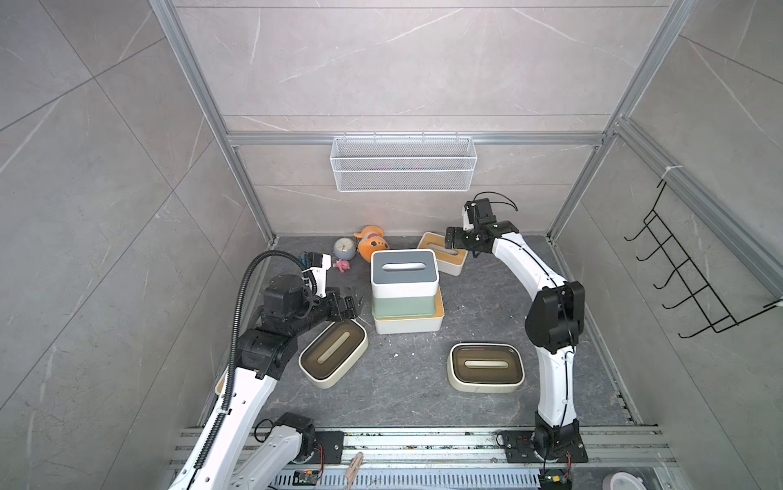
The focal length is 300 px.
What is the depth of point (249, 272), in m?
0.475
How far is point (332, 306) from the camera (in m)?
0.601
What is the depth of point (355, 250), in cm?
113.2
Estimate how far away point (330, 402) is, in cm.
82.6
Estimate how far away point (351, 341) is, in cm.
86.9
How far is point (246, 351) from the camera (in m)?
0.468
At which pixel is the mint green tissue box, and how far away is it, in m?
(384, 307), 0.860 m
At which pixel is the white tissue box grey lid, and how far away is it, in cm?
(405, 272), 79.9 cm
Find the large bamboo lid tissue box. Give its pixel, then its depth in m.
(411, 324), 0.913 m
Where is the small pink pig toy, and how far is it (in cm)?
(343, 265), 110.1 cm
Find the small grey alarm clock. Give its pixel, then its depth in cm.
(344, 248), 113.3 cm
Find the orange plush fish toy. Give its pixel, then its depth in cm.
(371, 239), 108.2 cm
